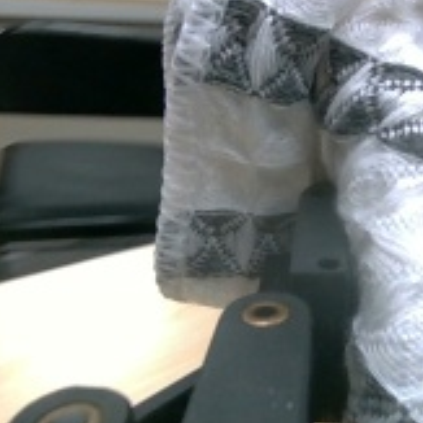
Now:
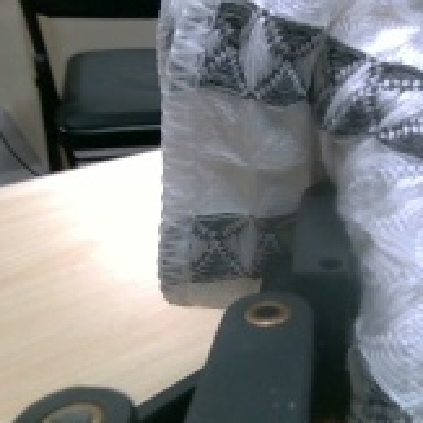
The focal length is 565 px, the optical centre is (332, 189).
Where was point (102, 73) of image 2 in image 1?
[39, 165]
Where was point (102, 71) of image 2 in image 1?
[39, 162]
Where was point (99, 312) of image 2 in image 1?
out of view
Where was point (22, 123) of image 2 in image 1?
out of view
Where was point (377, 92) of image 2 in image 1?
moved
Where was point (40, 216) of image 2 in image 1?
out of view
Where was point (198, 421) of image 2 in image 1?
on the gripper
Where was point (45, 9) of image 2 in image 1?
out of view
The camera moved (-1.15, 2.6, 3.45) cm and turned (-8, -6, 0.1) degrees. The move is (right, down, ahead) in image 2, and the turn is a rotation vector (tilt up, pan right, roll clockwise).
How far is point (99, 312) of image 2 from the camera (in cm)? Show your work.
Match in image 1: out of view, so can't triangulate
Depth ≈ 32.7 cm
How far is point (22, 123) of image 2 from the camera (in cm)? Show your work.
Match in image 1: out of view, so can't triangulate
Depth ≈ 139.5 cm
